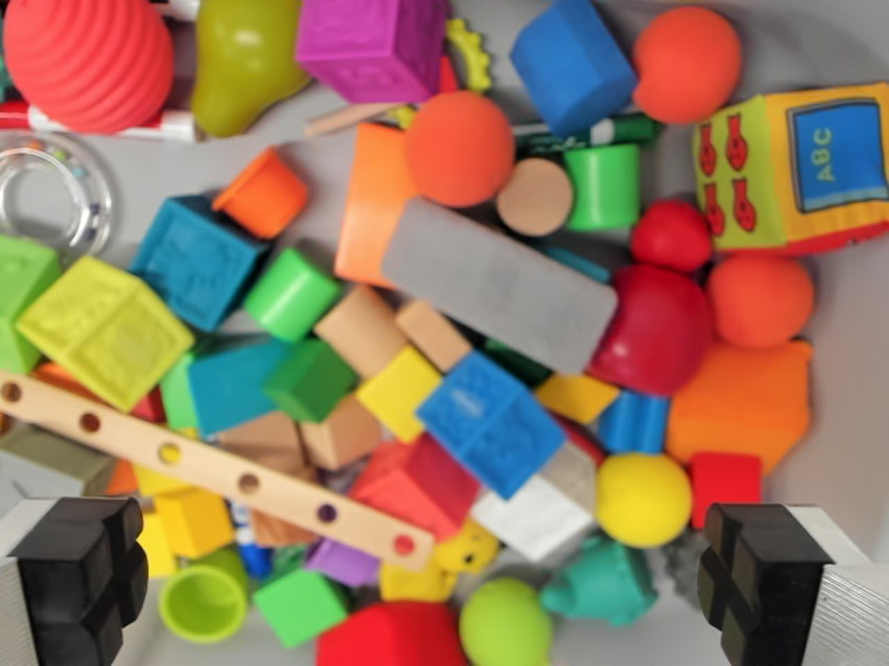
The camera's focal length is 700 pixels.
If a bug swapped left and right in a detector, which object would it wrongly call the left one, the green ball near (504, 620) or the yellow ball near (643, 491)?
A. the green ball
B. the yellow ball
B
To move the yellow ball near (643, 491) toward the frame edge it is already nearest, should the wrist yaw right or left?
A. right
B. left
B
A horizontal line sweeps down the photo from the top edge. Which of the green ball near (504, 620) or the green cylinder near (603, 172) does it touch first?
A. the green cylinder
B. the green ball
A
